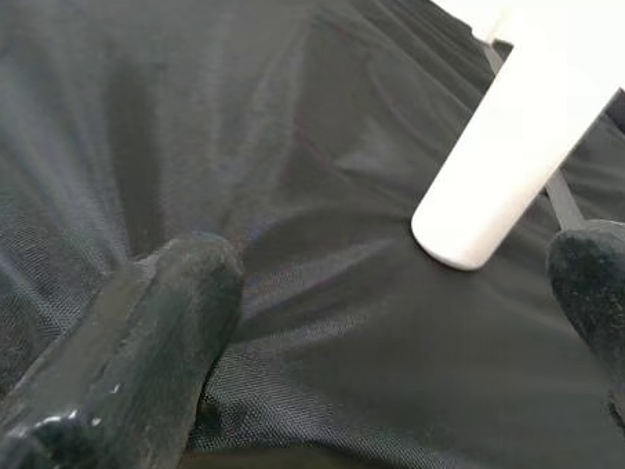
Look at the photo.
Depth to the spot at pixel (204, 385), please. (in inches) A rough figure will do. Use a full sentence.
The depth of the spot at pixel (204, 385) is 4 inches.
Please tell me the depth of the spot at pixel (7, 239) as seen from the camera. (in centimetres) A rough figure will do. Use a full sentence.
Measured from the camera, the spot at pixel (7, 239) is 11 centimetres away.
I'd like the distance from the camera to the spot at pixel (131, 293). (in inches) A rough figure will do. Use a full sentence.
From the lens, the spot at pixel (131, 293) is about 3 inches away.
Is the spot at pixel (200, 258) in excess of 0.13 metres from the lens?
no
